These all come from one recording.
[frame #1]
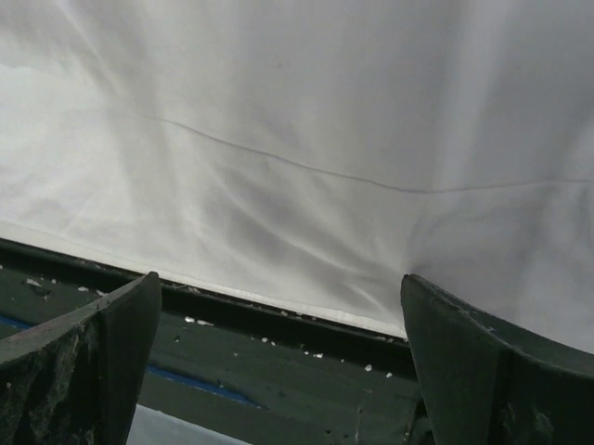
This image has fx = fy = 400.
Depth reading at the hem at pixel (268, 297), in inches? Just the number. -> 7.5
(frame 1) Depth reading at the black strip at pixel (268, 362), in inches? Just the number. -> 8.7
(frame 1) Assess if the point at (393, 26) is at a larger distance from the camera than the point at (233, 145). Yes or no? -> no
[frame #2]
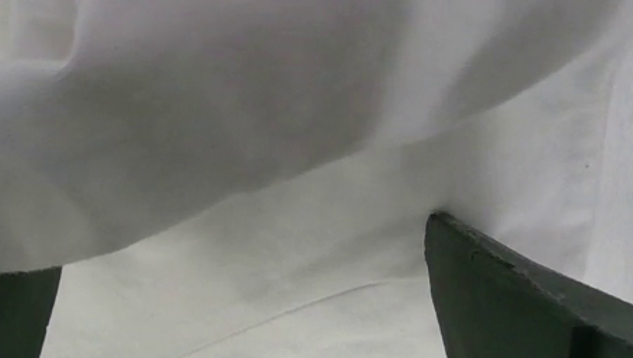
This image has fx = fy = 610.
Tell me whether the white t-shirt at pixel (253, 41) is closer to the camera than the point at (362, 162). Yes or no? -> yes
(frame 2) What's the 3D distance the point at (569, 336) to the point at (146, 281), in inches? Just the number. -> 4.6
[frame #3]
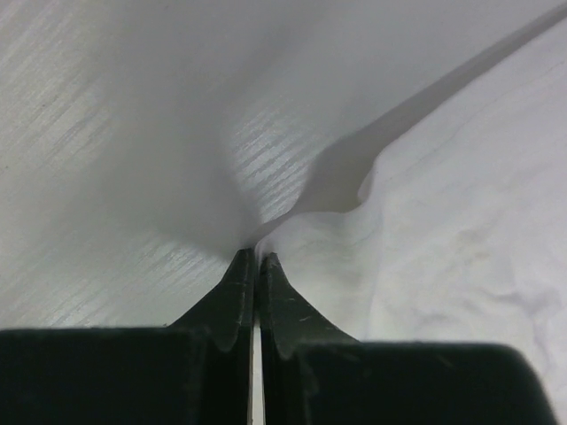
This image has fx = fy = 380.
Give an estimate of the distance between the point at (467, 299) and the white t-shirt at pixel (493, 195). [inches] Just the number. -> 2.4
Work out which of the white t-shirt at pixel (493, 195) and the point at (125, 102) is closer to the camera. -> point at (125, 102)
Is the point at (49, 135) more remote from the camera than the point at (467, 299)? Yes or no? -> no
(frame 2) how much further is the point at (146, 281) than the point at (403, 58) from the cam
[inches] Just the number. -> 1.3
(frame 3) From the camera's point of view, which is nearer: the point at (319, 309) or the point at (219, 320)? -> point at (219, 320)
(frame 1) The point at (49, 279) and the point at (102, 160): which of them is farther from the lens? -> point at (49, 279)
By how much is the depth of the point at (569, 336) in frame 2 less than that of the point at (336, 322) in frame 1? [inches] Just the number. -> 4.1
